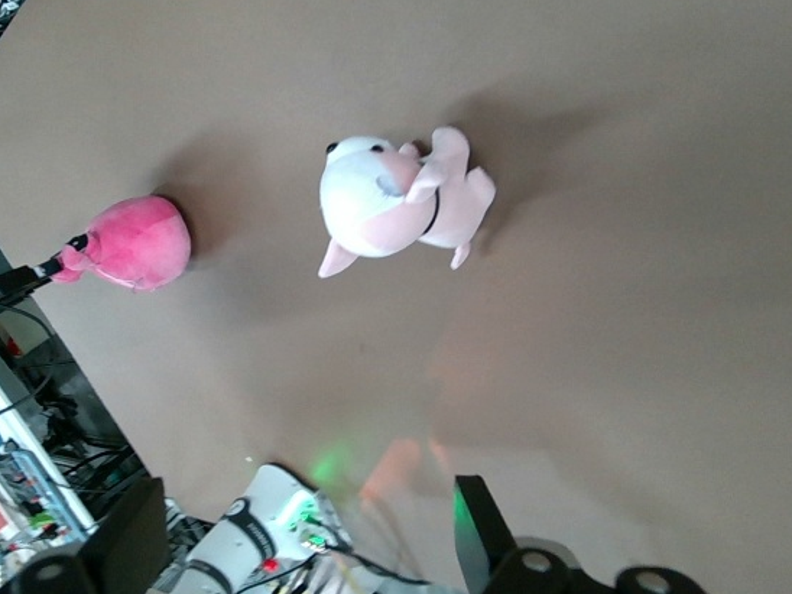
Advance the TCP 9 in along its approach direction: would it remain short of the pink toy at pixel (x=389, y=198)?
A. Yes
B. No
A
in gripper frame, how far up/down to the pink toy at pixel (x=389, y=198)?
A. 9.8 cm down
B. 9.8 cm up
B
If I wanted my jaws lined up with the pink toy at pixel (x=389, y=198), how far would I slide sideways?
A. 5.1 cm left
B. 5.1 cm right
B
